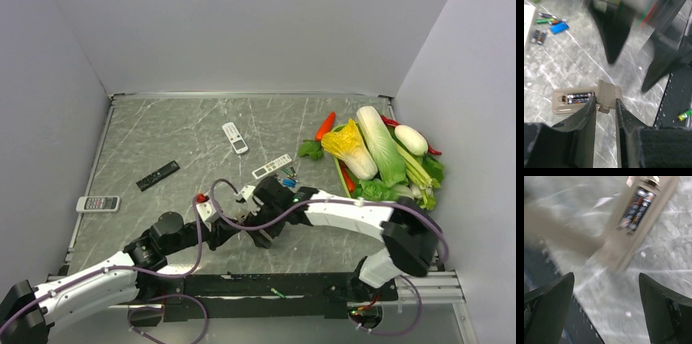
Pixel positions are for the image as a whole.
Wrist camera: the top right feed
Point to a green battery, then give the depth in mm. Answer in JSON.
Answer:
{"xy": [687, 113], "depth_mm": 277}

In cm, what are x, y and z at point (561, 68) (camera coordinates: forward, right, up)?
(30.1, -10.2, 3.3)

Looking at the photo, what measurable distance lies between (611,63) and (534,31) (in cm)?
22.7

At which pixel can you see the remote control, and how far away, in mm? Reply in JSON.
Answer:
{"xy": [567, 102], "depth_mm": 245}

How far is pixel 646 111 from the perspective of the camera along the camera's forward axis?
28.1cm

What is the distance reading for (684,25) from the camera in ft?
1.460

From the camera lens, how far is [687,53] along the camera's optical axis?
1.216 feet

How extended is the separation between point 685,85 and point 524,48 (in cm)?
37.6

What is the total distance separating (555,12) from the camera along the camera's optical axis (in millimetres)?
382

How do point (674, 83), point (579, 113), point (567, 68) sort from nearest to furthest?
1. point (579, 113)
2. point (567, 68)
3. point (674, 83)

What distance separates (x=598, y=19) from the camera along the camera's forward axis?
16.8 cm

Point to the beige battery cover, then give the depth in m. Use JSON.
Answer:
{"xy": [605, 93], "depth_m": 0.158}

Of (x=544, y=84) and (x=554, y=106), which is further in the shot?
(x=544, y=84)

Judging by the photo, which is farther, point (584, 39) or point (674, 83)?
point (584, 39)

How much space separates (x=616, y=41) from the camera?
21.0cm

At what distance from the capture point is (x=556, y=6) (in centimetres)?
39.5

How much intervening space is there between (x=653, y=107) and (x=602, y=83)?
16.1cm

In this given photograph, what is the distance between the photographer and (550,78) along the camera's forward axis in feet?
0.940

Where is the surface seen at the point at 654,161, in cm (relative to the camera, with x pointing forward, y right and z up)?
(3.1, 1.1, -1.8)

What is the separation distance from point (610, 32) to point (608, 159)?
0.204 metres
